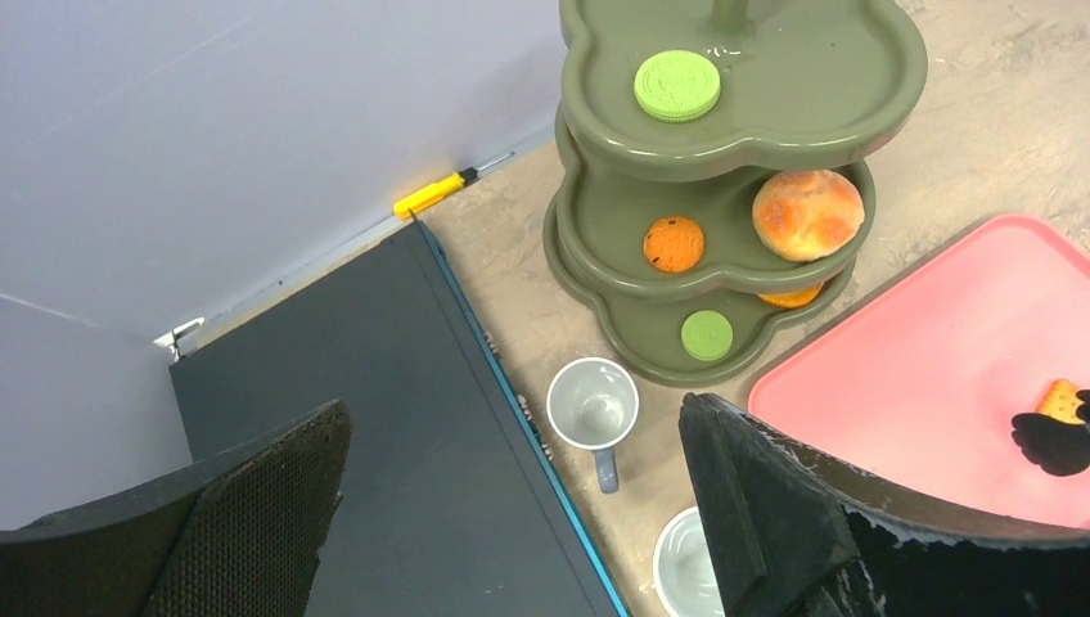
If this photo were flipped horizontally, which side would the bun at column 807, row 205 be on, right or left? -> left
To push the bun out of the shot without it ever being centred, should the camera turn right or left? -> left
